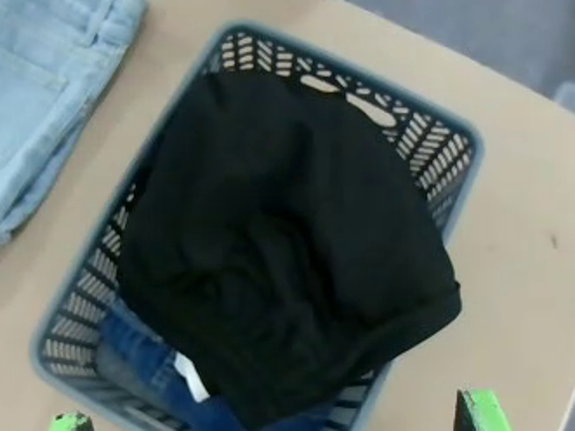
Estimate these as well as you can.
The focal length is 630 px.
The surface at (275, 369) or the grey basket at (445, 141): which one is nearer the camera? The surface at (275, 369)
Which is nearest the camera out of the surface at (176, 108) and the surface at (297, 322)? The surface at (297, 322)
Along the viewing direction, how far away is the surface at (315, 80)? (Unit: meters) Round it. 0.50 m
